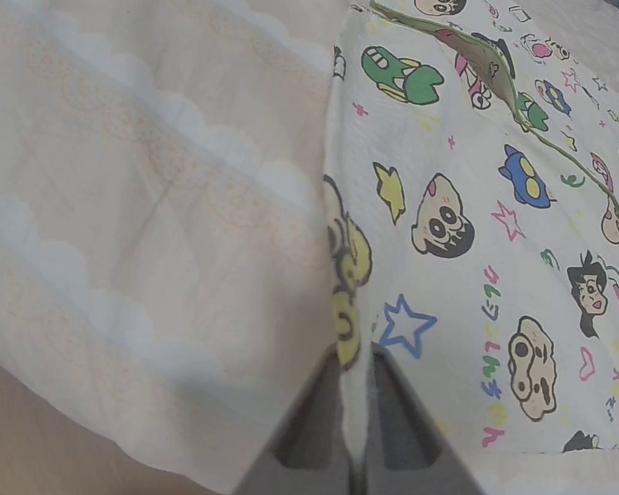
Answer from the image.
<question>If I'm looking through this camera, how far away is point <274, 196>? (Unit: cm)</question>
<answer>12.5cm</answer>
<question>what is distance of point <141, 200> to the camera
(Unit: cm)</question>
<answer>11.1cm</answer>
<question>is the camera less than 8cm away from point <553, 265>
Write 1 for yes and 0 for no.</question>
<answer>0</answer>
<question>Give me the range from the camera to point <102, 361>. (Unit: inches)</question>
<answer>4.1in</answer>
